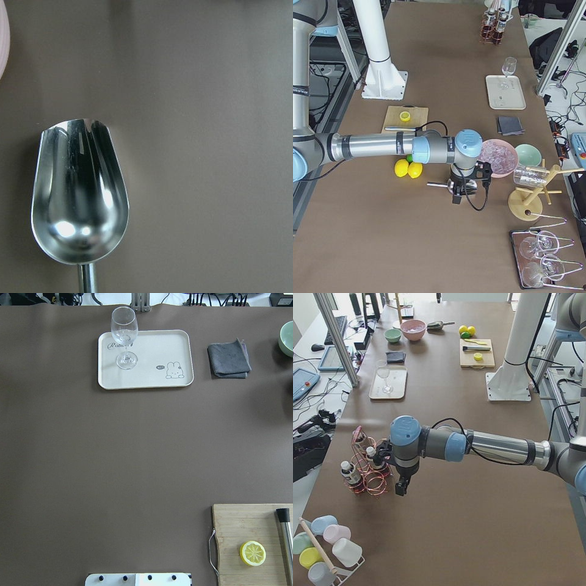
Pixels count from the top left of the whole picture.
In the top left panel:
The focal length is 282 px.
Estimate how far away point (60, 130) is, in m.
0.304
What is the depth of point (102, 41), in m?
0.314
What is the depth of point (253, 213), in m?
0.330
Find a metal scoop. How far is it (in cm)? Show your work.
Position in the image: (79, 195)
Endpoints: (77, 265), (84, 119)
Apparent size = √((84 − 77)² + (265 − 119)²) = 146 px
Physical size ≈ 15.3 cm
Depth = focal length × physical size ÷ apparent size = 282 × 15.3 ÷ 146 = 29.6 cm
